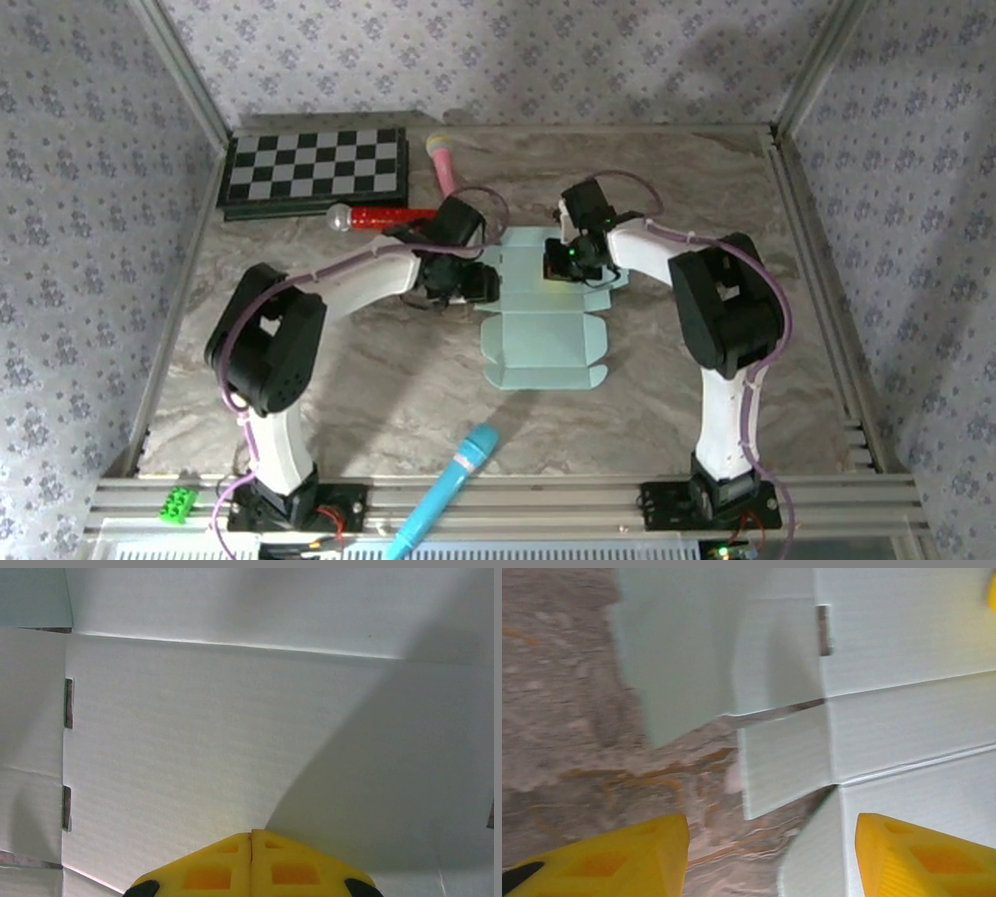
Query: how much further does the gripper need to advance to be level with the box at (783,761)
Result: Approximately 45 mm.
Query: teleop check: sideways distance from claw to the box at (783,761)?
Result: Something like 5 mm right.
